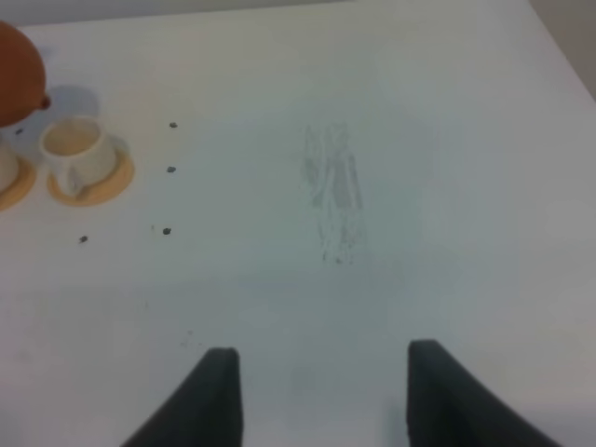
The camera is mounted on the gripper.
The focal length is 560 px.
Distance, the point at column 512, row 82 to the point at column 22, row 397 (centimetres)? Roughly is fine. 51 cm
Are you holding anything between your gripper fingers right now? No, there is nothing between your gripper fingers.
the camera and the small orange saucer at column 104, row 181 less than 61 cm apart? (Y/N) Y
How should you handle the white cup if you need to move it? Grip it gently by its handle or rim and keep it upright so that it doesn't tip or chip.
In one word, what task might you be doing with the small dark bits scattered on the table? Cleaning
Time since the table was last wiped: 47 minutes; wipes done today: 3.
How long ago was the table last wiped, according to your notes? The table was last wiped 47 minutes ago.
